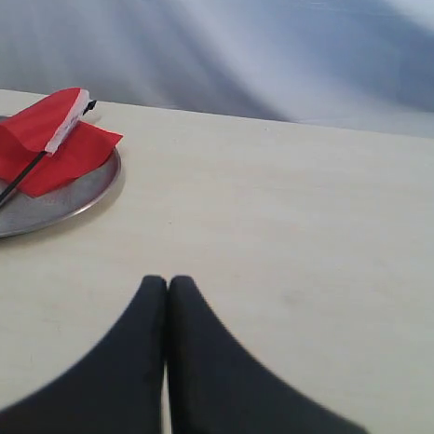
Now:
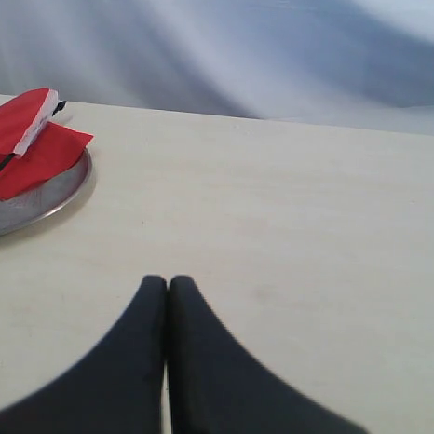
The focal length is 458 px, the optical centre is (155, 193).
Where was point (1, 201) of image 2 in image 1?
[32, 198]
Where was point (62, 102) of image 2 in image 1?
[93, 102]
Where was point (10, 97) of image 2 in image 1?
[43, 96]
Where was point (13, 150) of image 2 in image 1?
[44, 148]
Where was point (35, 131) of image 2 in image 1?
[66, 130]
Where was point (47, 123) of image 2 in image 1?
[78, 122]
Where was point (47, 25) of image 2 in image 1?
[79, 25]
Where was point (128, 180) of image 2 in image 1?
[156, 180]
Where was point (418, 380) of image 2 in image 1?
out of view
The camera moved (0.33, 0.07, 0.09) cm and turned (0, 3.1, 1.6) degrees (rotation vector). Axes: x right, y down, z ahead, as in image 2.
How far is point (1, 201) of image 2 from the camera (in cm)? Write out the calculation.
In image 1: (32, 198)
Lens distortion: small
Without the rotation = (32, 198) rotated by (0, -3.1, -1.6) degrees = (5, 202)
Shift in x = 5 - 1 = 4 px, too small to triangulate
Estimated depth ~ 46.2 cm
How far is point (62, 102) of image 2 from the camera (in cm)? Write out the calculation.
In image 1: (93, 102)
Lens distortion: small
Without the rotation = (93, 102) rotated by (0, -3.1, -1.6) degrees = (65, 103)
Shift in x = 65 - 62 = 3 px, too small to triangulate
Estimated depth ~ 63.1 cm
